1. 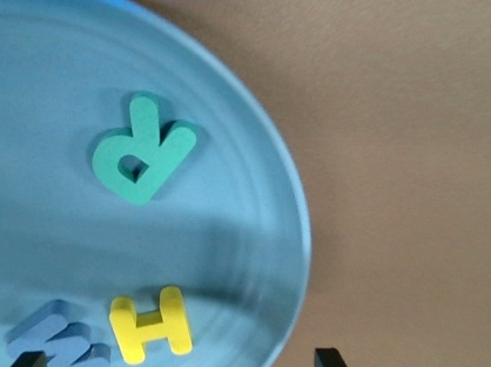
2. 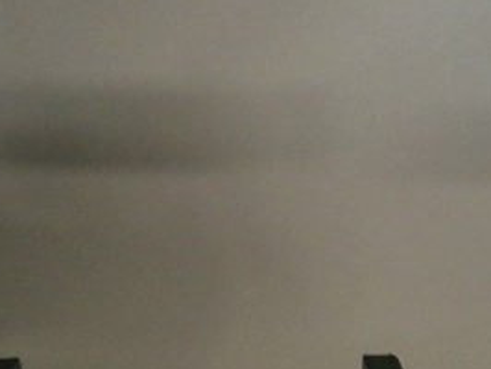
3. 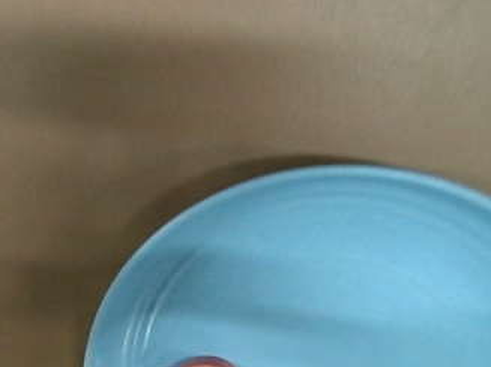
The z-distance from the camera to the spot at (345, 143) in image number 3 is 22.3 centimeters.
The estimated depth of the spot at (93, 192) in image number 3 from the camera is 23.1 centimeters.
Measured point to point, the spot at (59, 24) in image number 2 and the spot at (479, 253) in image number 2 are 21.2 centimeters apart.
